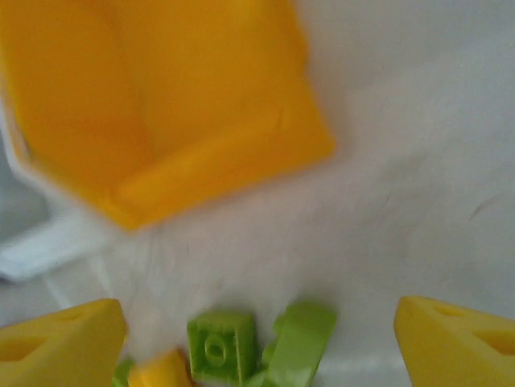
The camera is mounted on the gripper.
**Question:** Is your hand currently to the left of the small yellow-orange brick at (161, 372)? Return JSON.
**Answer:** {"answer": false}

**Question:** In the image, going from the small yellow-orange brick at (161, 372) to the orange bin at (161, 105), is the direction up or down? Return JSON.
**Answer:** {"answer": "up"}

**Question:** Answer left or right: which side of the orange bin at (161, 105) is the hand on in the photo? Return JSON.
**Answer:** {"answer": "right"}

